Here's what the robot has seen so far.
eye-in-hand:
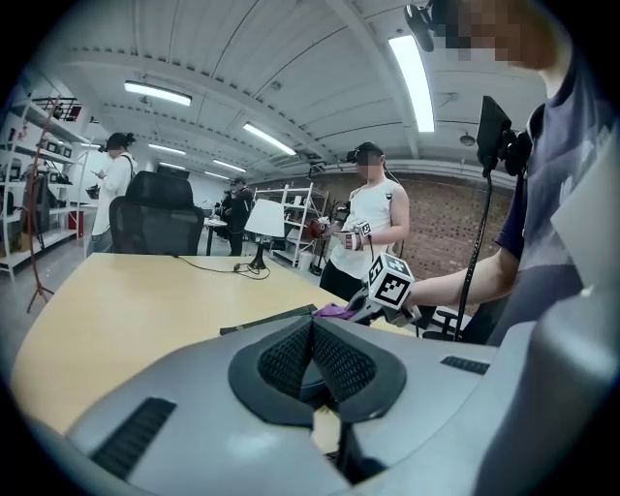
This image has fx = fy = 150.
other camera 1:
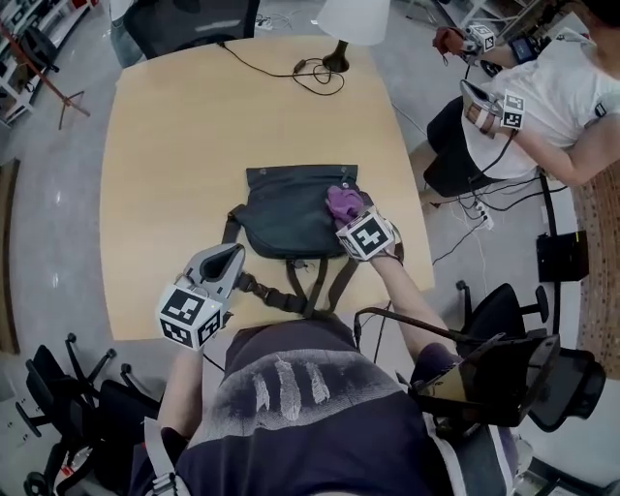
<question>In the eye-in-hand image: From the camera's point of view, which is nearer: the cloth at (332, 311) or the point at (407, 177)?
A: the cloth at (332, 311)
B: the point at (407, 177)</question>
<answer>A</answer>
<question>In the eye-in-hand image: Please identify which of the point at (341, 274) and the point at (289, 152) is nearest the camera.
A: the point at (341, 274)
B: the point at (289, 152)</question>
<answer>A</answer>
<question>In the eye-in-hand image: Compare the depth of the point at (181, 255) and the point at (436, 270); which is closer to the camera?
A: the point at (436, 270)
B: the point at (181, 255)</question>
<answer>B</answer>
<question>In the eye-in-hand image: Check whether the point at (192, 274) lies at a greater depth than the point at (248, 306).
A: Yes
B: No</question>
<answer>A</answer>
